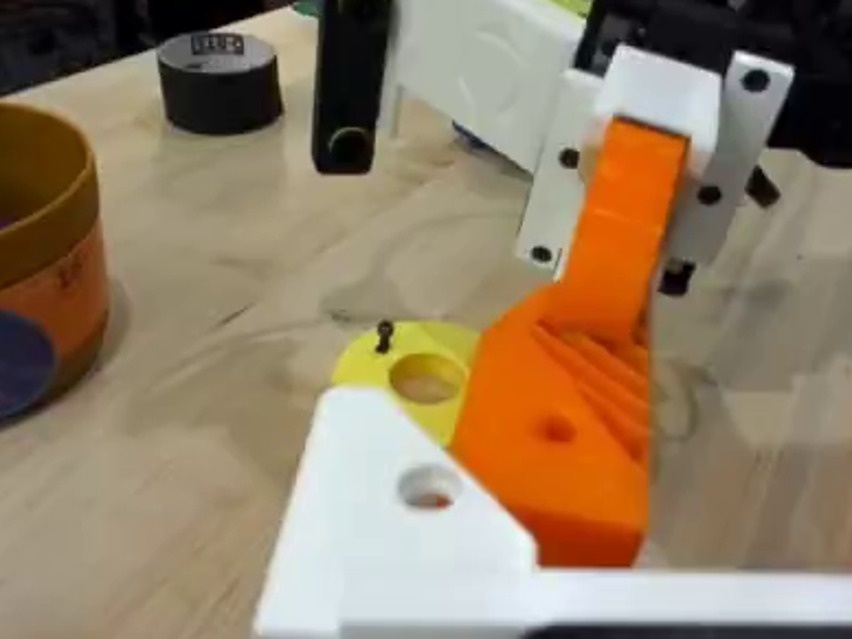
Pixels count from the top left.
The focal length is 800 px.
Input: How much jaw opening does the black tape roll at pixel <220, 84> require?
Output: 80 millimeters
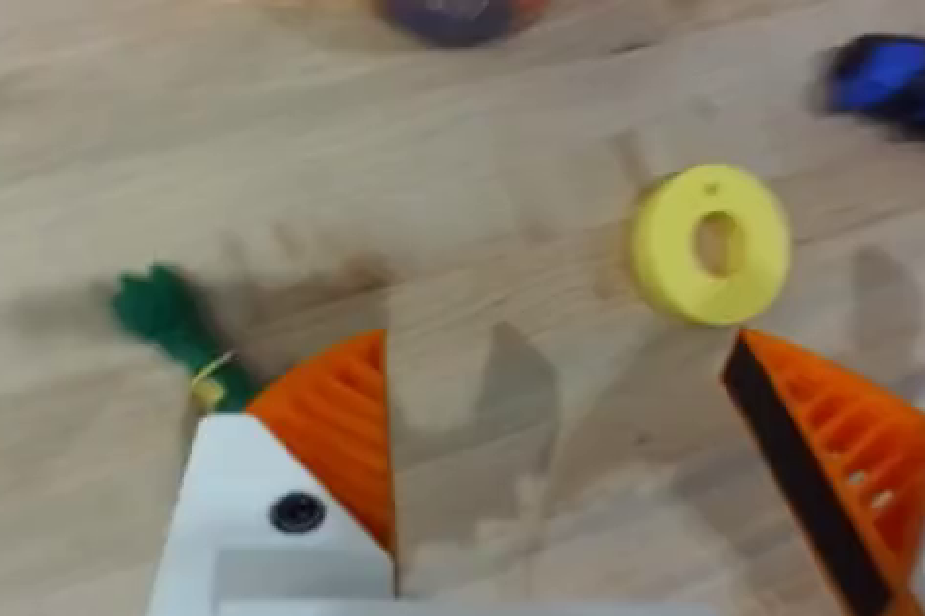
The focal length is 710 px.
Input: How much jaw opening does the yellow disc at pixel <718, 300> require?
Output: 95 millimeters
